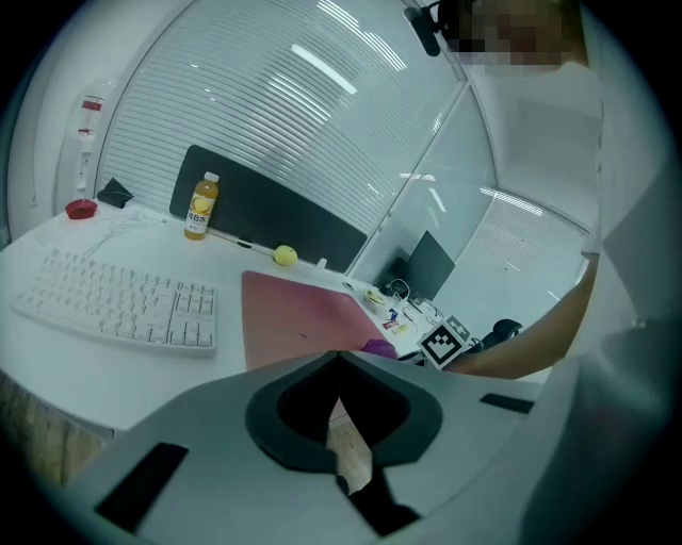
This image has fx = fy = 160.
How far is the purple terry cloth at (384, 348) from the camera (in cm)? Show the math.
Actual size ≈ 7.2 cm
Endpoints: (366, 343), (395, 351)
Size in the image = √((395 - 366)² + (351 - 343)²) = 30 px
Depth = focal length · actual size / size in the image = 160 · 7.2 / 30 = 38.4 cm
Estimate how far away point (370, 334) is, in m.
0.493
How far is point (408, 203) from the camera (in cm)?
83.5
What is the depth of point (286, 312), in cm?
37.3
